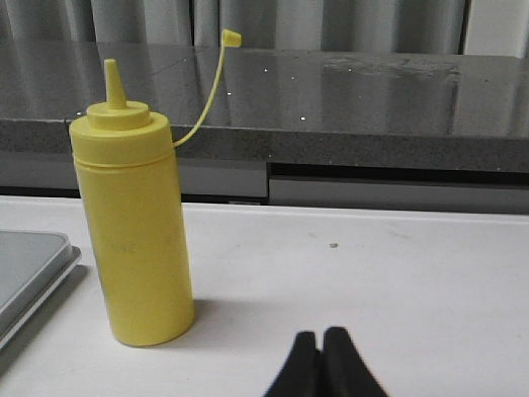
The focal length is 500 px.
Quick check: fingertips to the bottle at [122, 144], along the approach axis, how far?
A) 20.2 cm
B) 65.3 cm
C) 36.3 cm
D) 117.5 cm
A) 20.2 cm
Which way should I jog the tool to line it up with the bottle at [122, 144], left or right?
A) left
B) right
A) left
